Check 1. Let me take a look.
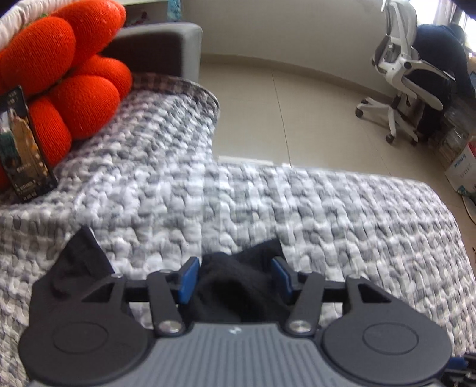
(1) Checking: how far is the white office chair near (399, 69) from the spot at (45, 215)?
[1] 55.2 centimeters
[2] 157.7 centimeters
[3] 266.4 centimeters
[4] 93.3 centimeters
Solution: [2]
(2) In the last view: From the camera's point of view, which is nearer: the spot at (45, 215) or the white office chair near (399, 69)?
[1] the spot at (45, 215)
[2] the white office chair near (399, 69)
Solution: [1]
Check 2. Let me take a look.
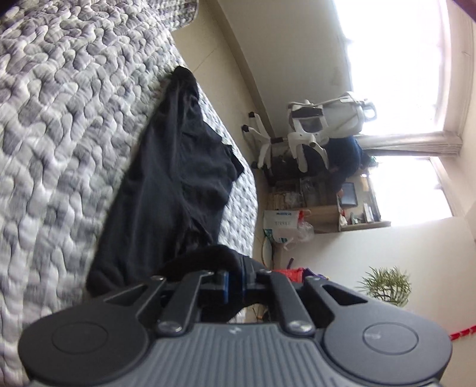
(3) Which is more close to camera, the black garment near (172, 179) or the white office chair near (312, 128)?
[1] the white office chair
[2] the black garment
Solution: [2]
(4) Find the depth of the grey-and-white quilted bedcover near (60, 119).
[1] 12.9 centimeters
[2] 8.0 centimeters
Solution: [1]
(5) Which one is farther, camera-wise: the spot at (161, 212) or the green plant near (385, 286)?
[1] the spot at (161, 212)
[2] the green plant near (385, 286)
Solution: [2]
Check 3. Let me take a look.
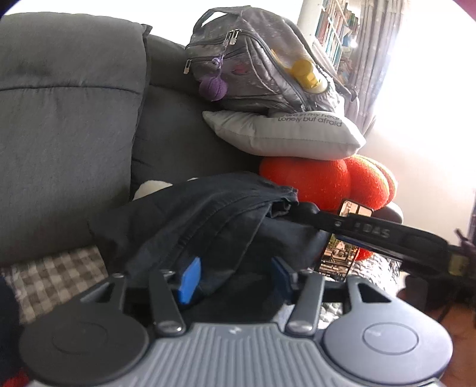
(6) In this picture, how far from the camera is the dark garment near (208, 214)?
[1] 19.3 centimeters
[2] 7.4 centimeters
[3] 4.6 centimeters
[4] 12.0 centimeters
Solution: [1]
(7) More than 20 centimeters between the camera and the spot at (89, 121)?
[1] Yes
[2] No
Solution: [1]
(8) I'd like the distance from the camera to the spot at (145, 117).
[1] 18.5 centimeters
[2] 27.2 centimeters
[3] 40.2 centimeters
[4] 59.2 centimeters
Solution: [3]
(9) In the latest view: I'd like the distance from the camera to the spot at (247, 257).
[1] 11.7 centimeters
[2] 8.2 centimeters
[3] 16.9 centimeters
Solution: [3]
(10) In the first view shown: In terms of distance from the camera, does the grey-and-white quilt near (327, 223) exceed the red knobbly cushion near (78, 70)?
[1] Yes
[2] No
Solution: [2]
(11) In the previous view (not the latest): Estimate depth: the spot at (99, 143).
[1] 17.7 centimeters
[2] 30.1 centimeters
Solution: [1]
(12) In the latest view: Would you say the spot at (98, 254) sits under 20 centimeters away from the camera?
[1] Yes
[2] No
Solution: [2]
